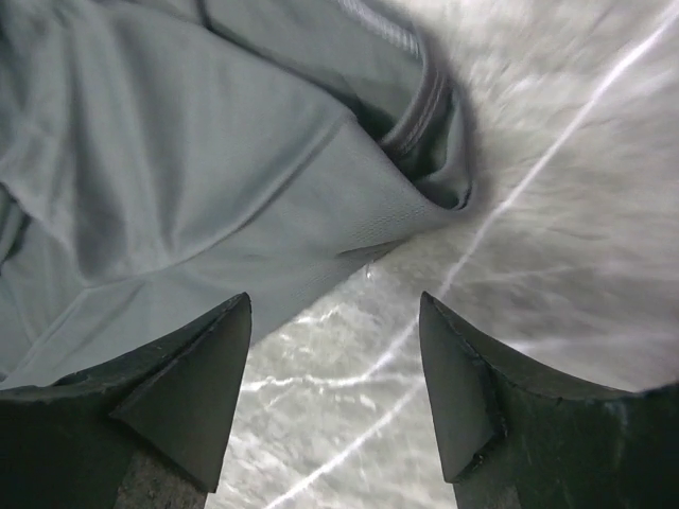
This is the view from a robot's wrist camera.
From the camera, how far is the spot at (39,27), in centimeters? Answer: 20.7 centimeters
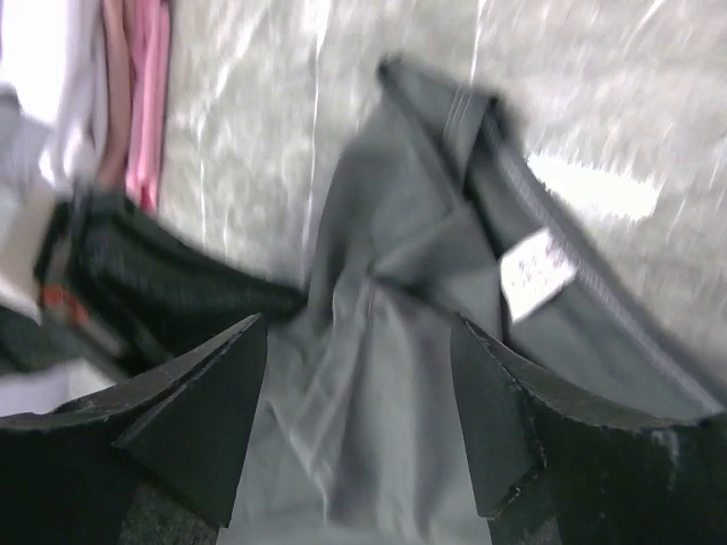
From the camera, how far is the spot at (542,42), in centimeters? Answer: 16.9 centimeters
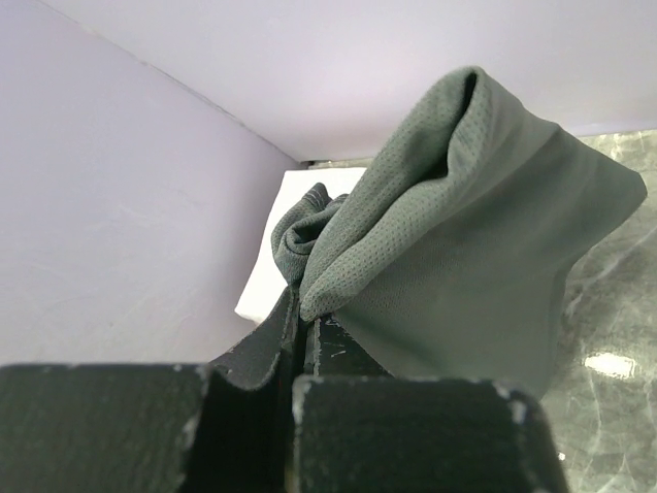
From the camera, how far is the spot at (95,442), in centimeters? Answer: 3.0 centimeters
